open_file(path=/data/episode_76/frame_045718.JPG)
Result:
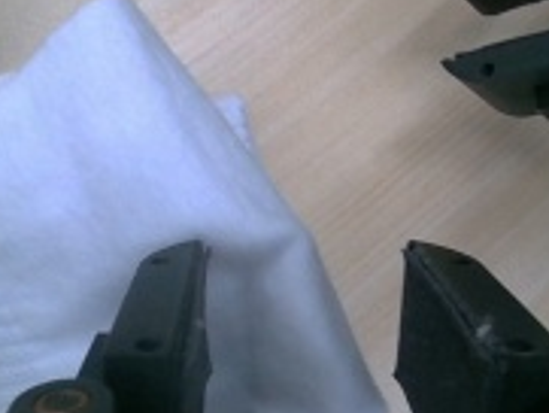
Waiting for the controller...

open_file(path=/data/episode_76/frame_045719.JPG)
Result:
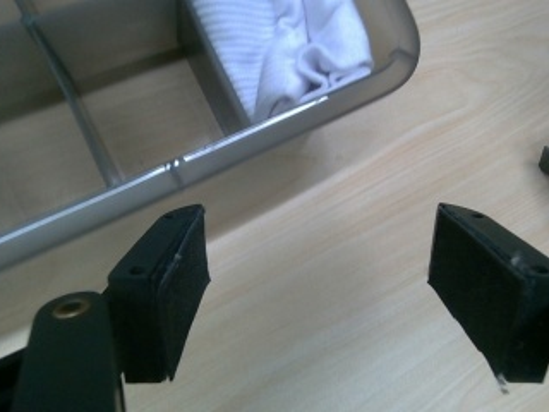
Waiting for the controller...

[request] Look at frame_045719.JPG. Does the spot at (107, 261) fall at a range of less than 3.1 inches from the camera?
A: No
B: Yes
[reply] A: No
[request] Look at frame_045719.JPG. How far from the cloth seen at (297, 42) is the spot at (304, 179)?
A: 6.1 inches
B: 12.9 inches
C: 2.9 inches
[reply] C: 2.9 inches
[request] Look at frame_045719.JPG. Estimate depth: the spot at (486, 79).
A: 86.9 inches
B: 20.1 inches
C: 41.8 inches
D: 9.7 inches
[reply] D: 9.7 inches
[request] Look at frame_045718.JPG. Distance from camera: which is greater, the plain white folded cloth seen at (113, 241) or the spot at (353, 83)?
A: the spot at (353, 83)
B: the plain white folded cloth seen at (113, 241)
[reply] A: the spot at (353, 83)
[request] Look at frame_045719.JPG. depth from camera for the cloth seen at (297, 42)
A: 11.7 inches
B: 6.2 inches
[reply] B: 6.2 inches
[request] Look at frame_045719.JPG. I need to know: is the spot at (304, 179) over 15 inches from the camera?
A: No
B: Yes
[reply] A: No
